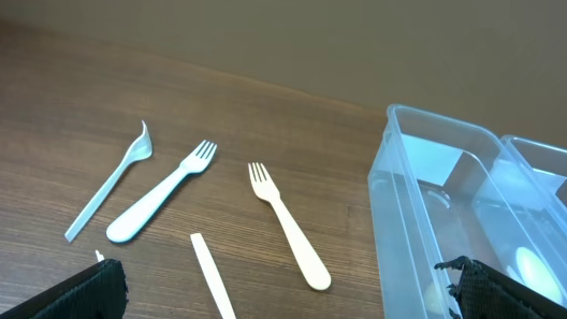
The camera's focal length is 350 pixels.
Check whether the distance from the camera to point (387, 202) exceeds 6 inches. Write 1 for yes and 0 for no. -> 1
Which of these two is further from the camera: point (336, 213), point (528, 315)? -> point (336, 213)
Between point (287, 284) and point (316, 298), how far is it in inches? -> 1.0 inches
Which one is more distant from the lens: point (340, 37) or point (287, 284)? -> point (340, 37)
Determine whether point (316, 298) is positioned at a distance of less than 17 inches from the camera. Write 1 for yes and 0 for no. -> 1
